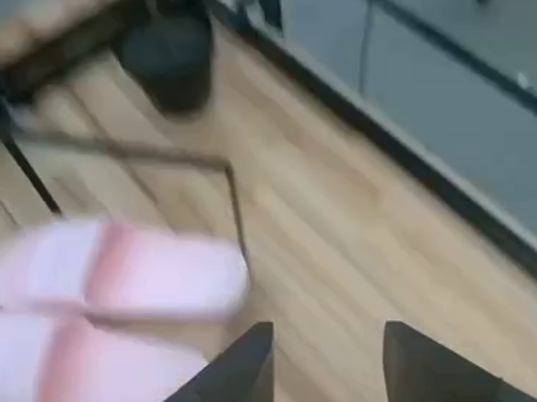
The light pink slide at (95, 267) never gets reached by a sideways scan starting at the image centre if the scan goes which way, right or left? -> right
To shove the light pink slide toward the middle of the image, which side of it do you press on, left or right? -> left
